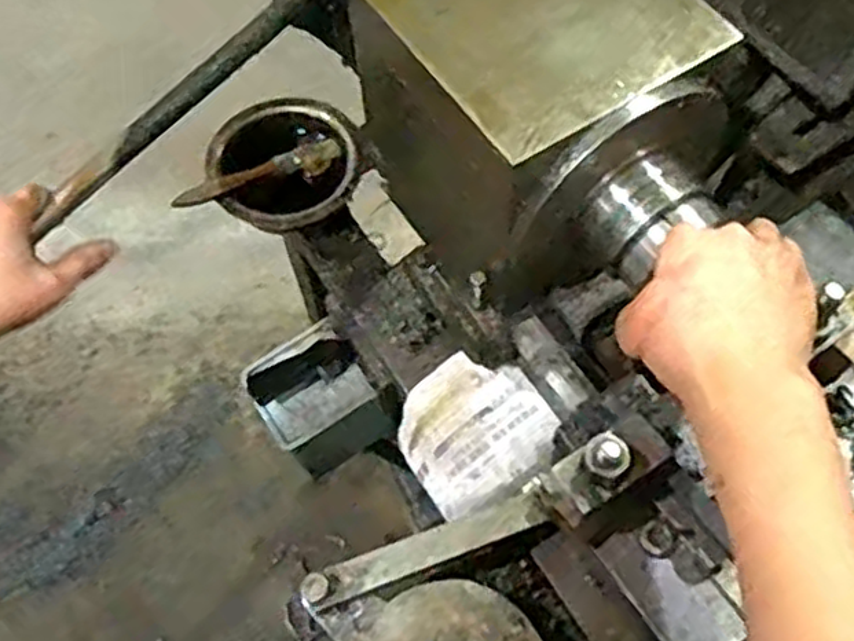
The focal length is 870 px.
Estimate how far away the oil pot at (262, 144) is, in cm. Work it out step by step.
Edge pixels: (203, 165), (362, 165)
Physical size parallel to the image plane ≈ 14.1 cm
Apparent size = 362 - 203 = 159 px
Depth = focal length * physical size / apparent size = 870 * 14.1 / 159 = 77.2 cm
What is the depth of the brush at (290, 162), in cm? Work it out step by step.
Edge pixels: (171, 207), (340, 146)
Physical size parallel to the image plane ≈ 15.2 cm
Apparent size = sqrt((340 - 171)^2 + (207 - 146)^2) = 180 px
Depth = focal length * physical size / apparent size = 870 * 15.2 / 180 = 73.5 cm
